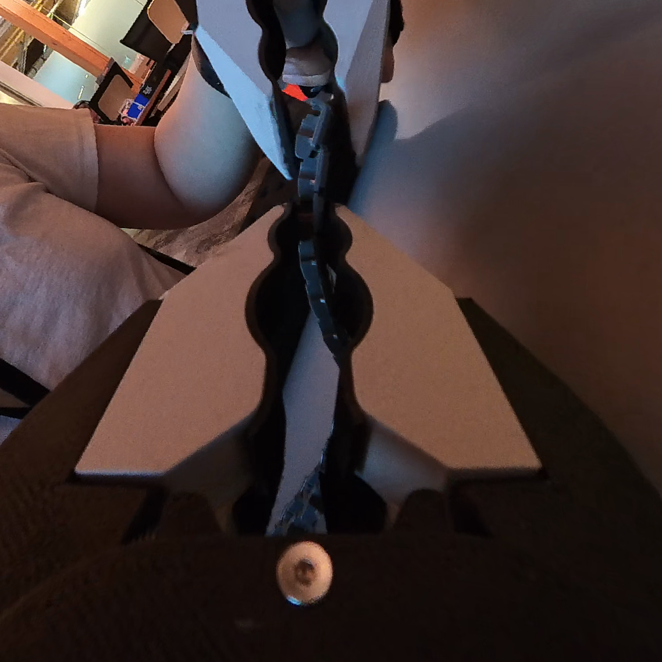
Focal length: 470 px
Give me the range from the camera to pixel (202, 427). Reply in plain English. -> I'd estimate 7.3 centimetres.
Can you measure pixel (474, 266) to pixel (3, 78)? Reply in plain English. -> Straight line: 592.2 centimetres.
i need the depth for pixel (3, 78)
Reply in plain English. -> Pixel (3, 78) sits about 425.4 centimetres away.
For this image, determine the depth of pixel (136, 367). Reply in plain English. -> 8.1 centimetres from the camera.
